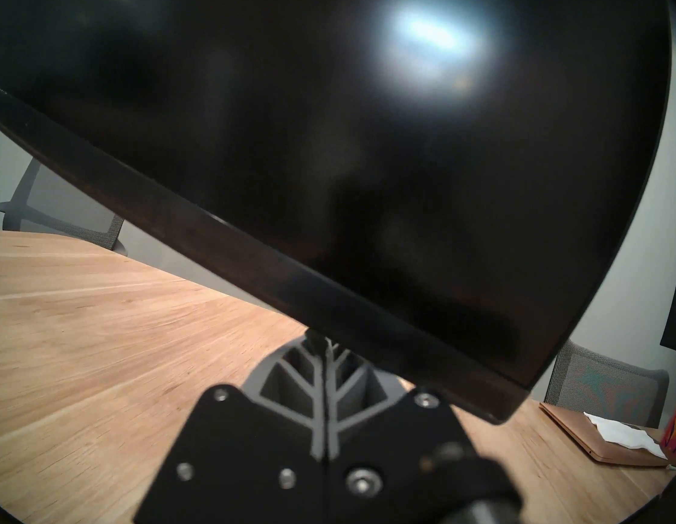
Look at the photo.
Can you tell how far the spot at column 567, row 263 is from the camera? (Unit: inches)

Close to 2.9 inches.

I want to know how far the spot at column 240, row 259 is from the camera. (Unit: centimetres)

I'd say 7.7 centimetres.

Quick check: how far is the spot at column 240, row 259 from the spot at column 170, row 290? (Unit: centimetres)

Best guess: 50.1 centimetres.

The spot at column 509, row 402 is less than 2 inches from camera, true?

no

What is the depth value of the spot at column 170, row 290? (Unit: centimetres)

I'd estimate 49.4 centimetres.

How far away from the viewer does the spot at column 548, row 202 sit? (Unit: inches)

Around 2.8 inches.

